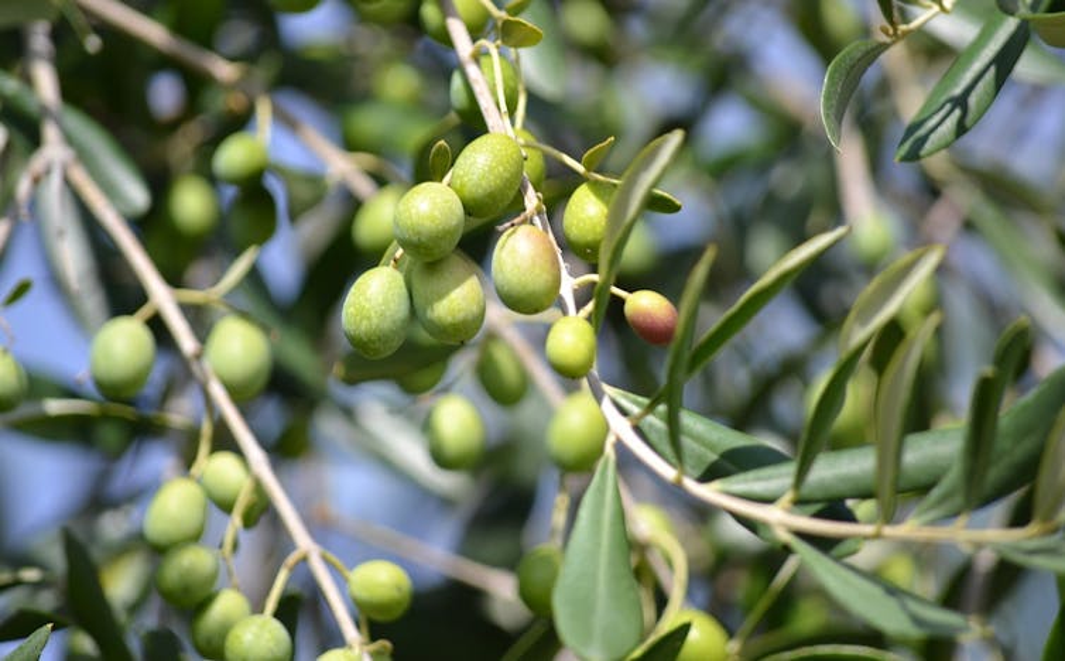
What's the range from the camera to the olive leaf at pixel (846, 81)? A rough figure will do. Reply in plain English. -> The z-distance from the camera to the olive leaf at pixel (846, 81) is 50 cm.
Please estimate the real-world length of the narrow green leaf at pixel (682, 349), taking its longest visible dimension. A rough figure will do. Reply in plain English. -> Based on the photo, the length of the narrow green leaf at pixel (682, 349) is estimated at 5 cm.
Tell me how far into the scene the small immature olive at pixel (448, 298) sits, measured from the camera. A rough figure will do. Reply in plain English. -> In this image, the depth of the small immature olive at pixel (448, 298) is roughly 48 cm.
